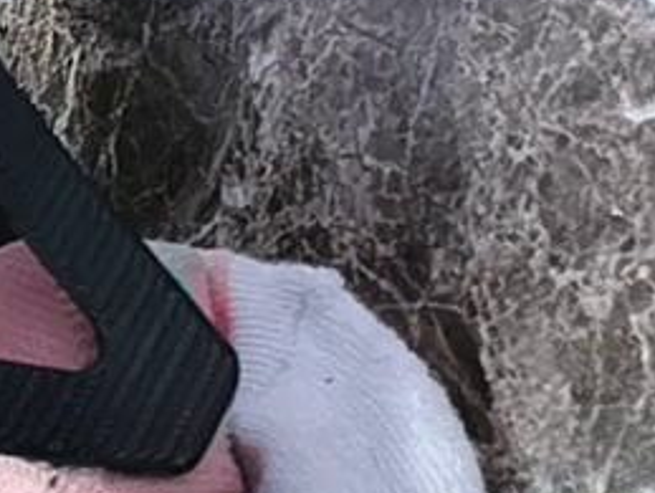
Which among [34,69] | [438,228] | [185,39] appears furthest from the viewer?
[34,69]

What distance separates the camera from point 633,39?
10.5 cm

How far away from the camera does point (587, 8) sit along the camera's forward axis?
110 millimetres

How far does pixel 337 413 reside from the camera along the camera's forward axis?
0.339 ft

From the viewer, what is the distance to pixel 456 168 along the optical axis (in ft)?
0.394

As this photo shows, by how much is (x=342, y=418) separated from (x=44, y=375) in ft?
0.127

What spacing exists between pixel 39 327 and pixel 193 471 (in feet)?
0.081

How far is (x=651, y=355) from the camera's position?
0.308 feet

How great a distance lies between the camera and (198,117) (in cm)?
16.6

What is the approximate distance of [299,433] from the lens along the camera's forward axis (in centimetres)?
10.3

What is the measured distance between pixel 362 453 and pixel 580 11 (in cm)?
6.3

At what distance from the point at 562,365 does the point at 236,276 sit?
4.7 cm

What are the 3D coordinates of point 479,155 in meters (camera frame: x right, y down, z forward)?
(0.021, -0.012, 0.118)

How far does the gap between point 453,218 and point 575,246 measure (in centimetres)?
2.0

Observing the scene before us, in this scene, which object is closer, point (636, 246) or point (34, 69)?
point (636, 246)

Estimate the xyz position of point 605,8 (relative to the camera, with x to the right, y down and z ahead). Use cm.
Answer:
(3.8, -3.0, 10.8)

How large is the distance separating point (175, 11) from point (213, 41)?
2.1 centimetres

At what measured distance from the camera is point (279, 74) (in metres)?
0.152

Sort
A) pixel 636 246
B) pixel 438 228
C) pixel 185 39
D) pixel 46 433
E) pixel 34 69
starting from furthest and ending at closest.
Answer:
pixel 34 69
pixel 185 39
pixel 438 228
pixel 636 246
pixel 46 433

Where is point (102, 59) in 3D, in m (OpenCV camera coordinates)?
(-0.054, -0.045, 0.201)

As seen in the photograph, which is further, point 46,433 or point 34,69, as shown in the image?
point 34,69

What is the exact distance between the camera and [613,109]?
105 mm

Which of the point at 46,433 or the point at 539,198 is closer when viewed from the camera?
the point at 46,433
